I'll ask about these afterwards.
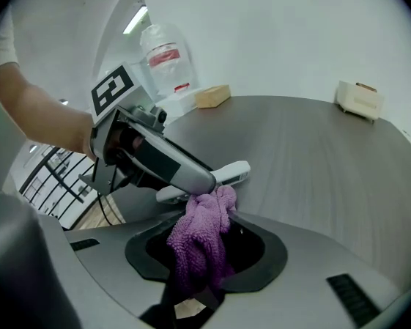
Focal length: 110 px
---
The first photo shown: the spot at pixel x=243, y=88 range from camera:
56.8 cm
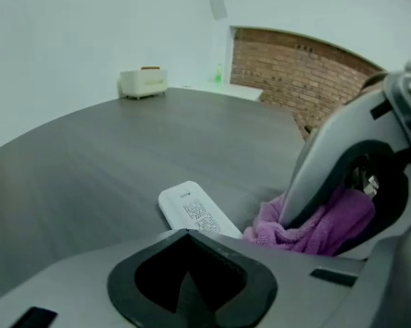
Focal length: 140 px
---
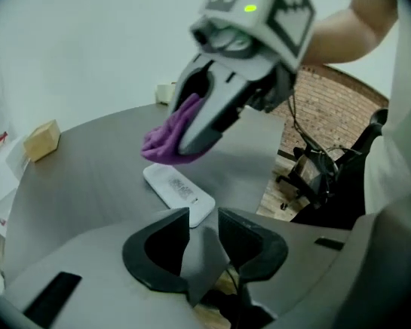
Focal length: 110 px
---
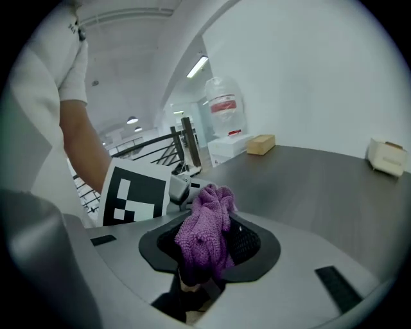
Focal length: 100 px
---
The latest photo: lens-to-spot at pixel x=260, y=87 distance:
53.7 cm
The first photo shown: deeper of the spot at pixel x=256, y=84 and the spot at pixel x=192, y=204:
the spot at pixel x=256, y=84
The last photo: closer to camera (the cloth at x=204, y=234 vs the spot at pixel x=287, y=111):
the cloth at x=204, y=234
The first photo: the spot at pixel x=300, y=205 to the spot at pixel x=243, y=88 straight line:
69.5 cm
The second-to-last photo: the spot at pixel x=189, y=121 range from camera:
10.9 cm
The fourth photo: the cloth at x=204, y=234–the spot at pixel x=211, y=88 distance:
79.0 cm
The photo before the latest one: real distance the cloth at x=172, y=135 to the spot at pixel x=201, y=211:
10.3 cm
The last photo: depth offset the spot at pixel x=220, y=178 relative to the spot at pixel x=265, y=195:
15.9 cm
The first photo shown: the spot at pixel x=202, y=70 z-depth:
59.3 cm
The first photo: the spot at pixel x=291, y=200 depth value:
12.9 cm
